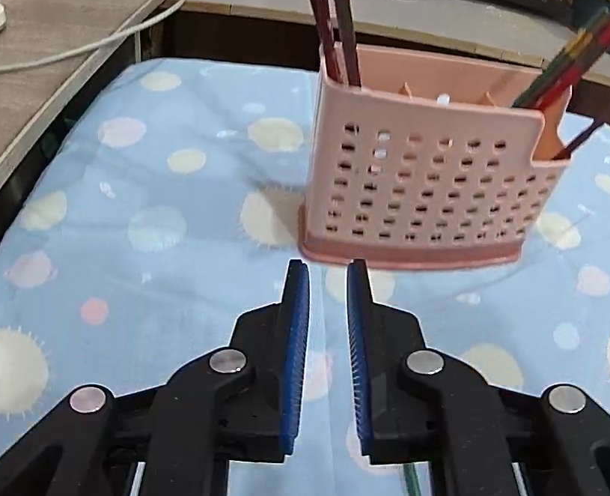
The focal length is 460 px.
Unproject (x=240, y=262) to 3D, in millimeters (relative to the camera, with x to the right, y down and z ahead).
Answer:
(-47, 11, 336)

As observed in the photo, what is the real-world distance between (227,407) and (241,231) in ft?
0.93

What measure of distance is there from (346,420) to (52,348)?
19.3cm

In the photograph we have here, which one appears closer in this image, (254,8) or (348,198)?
(348,198)

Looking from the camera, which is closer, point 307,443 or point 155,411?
point 155,411

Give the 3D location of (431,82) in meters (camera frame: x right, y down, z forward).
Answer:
(0.088, -0.113, 0.296)

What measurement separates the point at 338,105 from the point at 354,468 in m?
0.21

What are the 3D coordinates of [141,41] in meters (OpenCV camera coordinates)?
(-0.259, -0.307, 0.627)

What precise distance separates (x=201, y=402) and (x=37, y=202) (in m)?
0.35

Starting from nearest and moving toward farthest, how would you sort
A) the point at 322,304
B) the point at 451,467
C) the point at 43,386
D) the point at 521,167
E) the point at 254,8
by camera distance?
1. the point at 451,467
2. the point at 43,386
3. the point at 521,167
4. the point at 322,304
5. the point at 254,8

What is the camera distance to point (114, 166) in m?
0.38

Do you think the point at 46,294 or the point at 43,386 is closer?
the point at 43,386

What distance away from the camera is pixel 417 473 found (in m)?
0.25

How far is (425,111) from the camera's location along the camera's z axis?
24.2cm

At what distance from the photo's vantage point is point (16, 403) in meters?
0.24

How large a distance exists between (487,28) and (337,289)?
1.802 ft

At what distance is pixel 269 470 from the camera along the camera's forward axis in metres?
0.24

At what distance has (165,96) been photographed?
464 millimetres

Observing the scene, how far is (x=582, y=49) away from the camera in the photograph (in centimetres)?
22.0

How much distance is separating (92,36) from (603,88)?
86.8 cm

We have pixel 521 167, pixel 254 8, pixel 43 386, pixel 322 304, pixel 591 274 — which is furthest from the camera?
pixel 254 8

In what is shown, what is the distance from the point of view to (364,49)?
27.7 centimetres

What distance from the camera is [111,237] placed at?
0.33 meters
